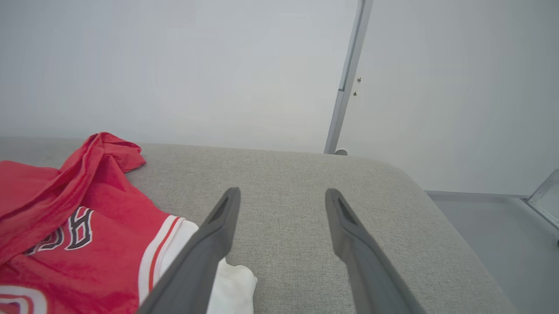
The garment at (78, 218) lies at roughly 0.22 metres from the camera.
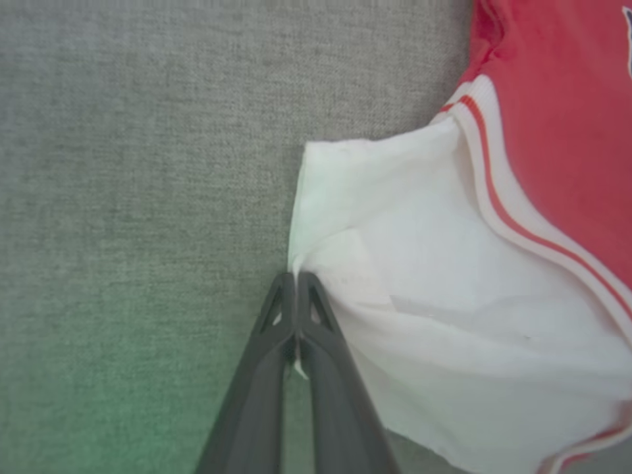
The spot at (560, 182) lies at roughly 0.11 metres from the camera.
